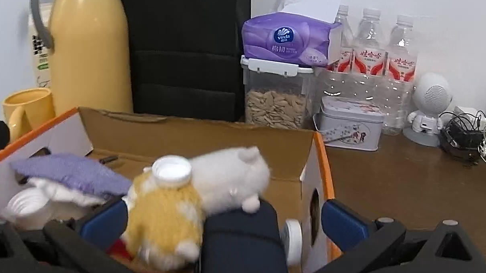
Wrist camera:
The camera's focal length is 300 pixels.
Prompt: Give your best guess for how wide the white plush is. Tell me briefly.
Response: Roughly 6.3 cm.

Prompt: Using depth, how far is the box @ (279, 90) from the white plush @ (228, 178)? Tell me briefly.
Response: About 25.3 cm apart.

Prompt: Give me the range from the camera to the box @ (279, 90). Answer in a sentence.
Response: The box @ (279, 90) sits about 45.0 cm away.

